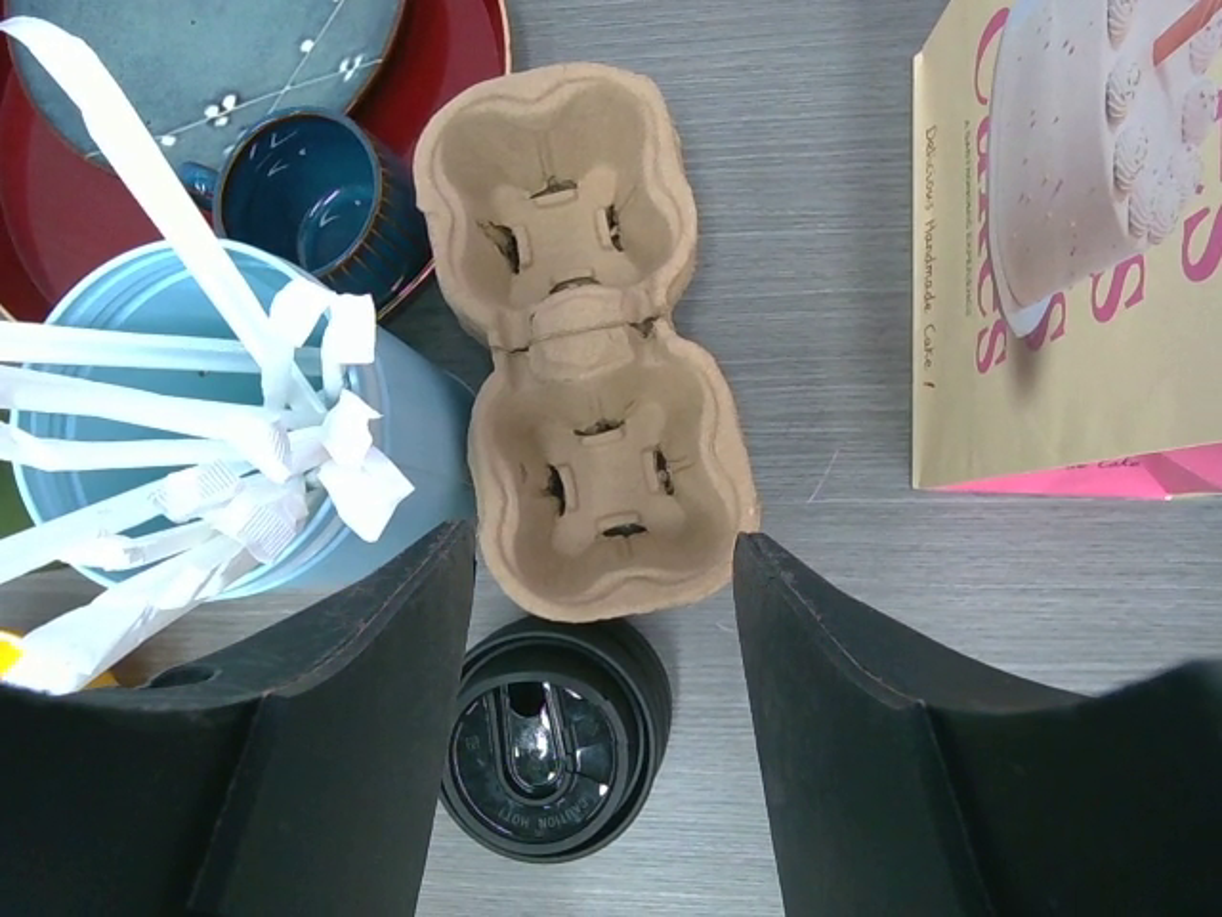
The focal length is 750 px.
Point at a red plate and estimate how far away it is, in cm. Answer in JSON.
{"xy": [69, 214], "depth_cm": 39.0}
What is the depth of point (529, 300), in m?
0.321
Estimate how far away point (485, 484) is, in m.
0.276
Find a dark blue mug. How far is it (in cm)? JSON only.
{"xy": [308, 190], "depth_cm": 35.0}
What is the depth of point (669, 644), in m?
0.337
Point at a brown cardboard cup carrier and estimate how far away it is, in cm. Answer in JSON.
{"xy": [554, 191], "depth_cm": 32.9}
